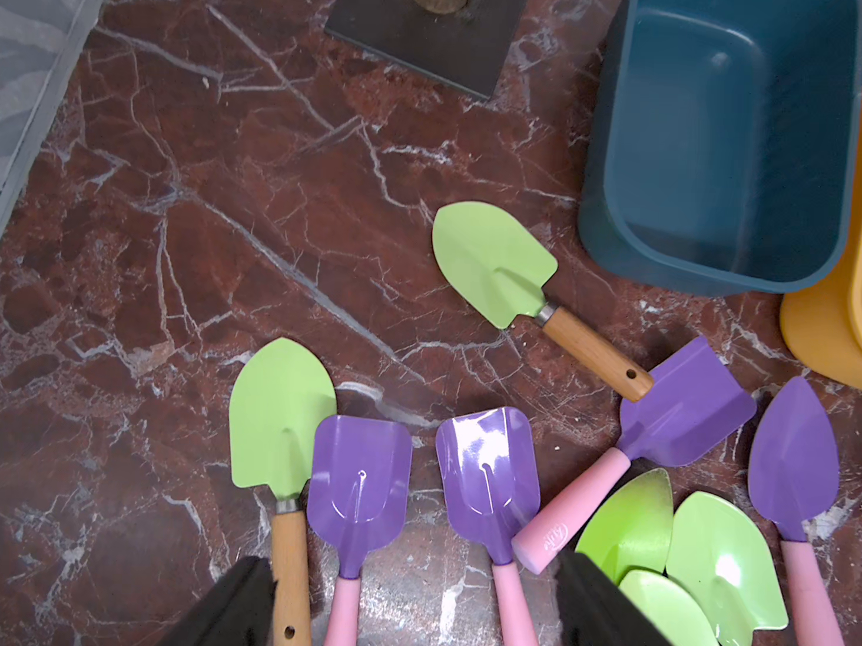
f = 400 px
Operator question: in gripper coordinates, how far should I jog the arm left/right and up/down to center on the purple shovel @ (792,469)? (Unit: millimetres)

291 to the right, 123 down

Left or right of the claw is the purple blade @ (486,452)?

right

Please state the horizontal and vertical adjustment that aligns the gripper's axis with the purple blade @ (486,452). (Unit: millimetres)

52 to the right, 93 down

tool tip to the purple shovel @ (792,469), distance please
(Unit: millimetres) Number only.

358

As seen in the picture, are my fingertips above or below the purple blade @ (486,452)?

below

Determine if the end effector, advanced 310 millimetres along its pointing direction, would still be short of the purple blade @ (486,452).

no

